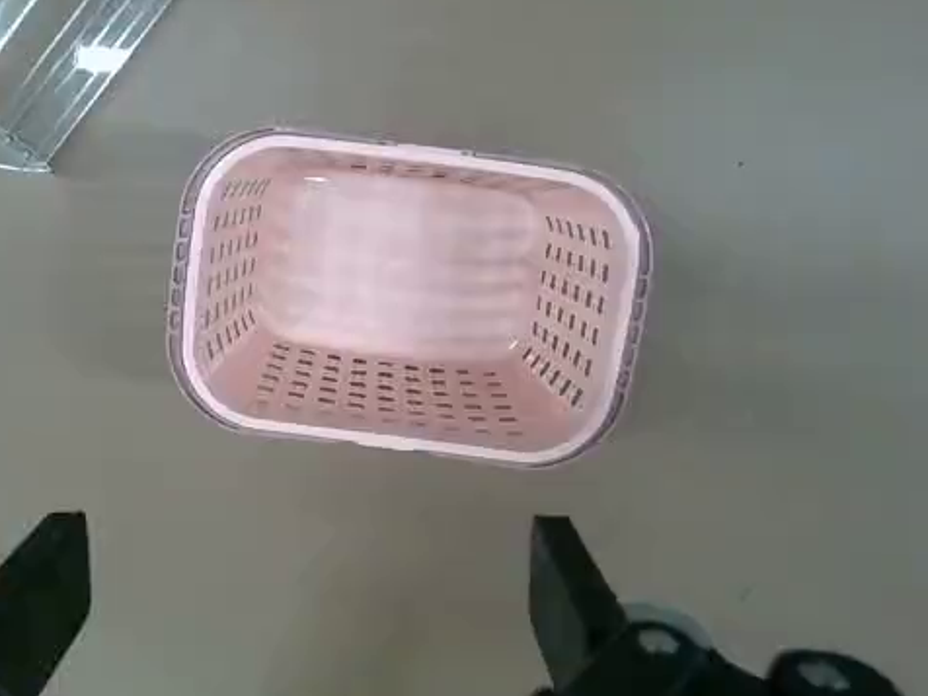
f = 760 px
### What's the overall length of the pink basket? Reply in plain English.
Probably 30.0 cm.

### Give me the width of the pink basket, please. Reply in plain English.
About 19.7 cm across.

